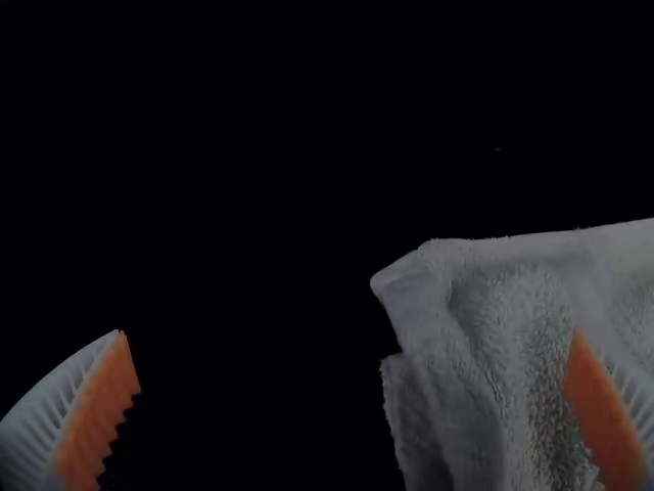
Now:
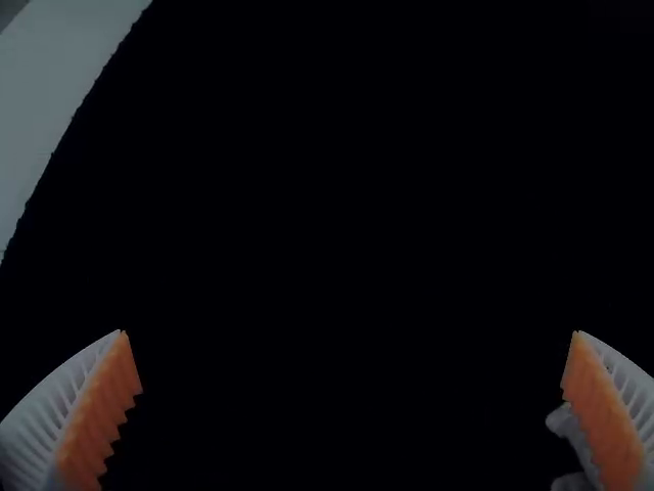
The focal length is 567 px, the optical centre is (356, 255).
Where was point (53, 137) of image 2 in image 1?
out of view
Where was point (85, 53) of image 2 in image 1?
out of view
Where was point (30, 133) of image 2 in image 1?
out of view
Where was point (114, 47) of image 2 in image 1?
out of view
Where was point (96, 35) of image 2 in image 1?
out of view
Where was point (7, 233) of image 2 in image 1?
out of view
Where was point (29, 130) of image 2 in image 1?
out of view
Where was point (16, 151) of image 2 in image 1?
out of view
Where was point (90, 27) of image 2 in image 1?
out of view
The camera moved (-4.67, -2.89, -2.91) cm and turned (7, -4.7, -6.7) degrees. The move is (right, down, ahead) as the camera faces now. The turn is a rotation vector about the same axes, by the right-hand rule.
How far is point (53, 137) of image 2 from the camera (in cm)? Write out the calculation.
In image 1: out of view, so can't triangulate
Estimated depth ≈ 33.6 cm
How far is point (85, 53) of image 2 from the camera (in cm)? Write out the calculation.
In image 1: out of view, so can't triangulate
Estimated depth ≈ 40.0 cm
